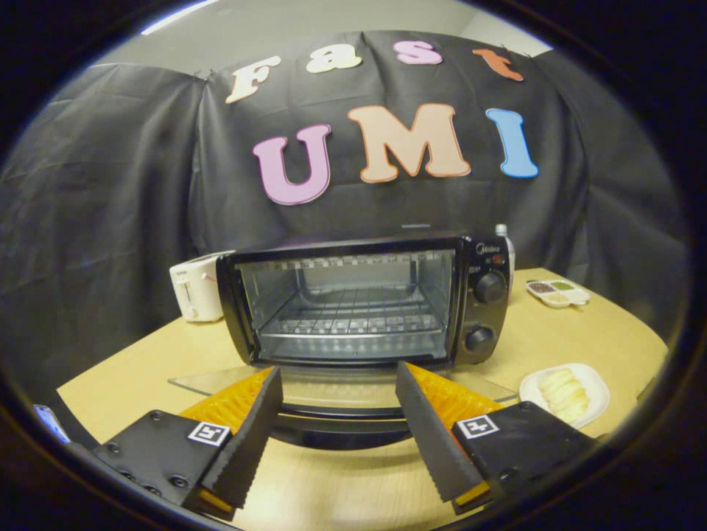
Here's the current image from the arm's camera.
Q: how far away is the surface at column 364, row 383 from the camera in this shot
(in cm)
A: Looks like 28 centimeters.
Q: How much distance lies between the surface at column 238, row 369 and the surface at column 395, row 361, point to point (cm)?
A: Estimated: 24 centimeters.
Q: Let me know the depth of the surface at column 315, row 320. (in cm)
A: Approximately 39 centimeters.
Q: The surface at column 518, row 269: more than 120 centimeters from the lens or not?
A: No.
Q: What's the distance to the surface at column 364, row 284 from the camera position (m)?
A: Estimated at 0.50 meters.
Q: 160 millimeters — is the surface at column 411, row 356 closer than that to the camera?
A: No.
